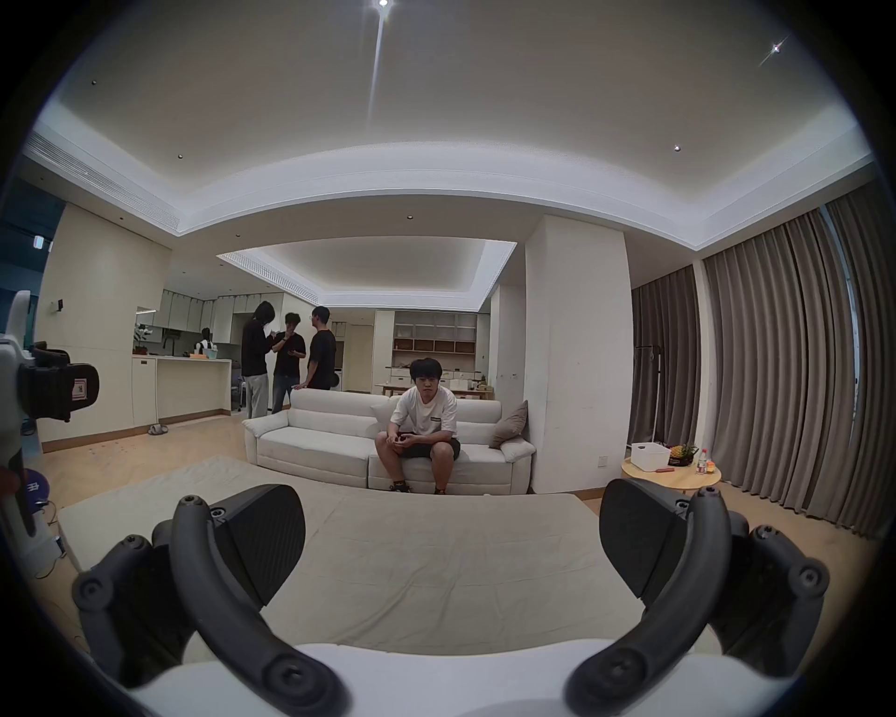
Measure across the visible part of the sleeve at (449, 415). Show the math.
Physical size: about 26.7 cm
Endpoints: (448, 430), (451, 393)
Apparent size = sqrt((451 - 448)^2 + (430 - 393)^2) = 37 px
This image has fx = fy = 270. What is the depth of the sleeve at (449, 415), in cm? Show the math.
Depth = focal length * physical size / apparent size = 270 * 26.7 / 37 = 194.8 cm
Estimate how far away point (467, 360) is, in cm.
609.9
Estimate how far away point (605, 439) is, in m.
1.867
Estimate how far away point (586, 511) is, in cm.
91.5
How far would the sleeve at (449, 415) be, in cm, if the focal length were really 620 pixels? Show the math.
Depth = focal length * physical size / apparent size = 620 * 26.7 / 37 = 447.4 cm
